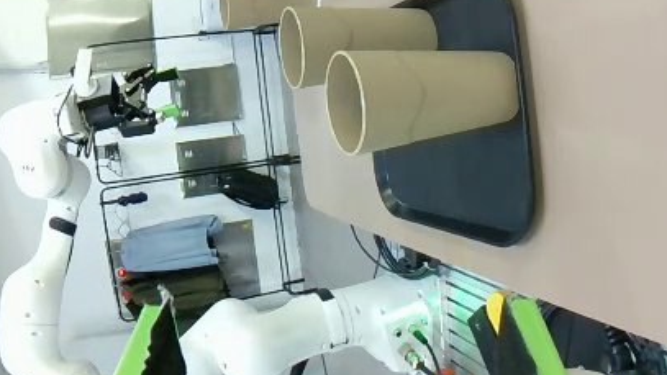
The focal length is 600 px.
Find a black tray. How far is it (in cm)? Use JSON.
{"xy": [462, 184], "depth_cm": 62.4}
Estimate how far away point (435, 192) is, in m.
0.689
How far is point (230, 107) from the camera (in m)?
4.375
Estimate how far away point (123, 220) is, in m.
4.108
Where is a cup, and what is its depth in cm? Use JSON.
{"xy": [313, 35], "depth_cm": 57.0}
